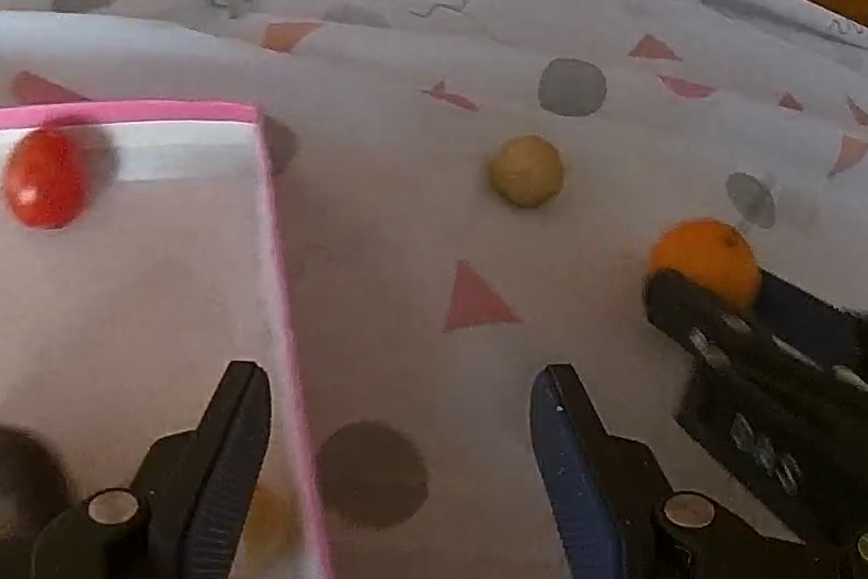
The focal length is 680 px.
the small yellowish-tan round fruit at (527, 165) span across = 3cm
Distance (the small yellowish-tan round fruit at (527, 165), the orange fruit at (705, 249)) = 7cm
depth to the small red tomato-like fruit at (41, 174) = 18cm
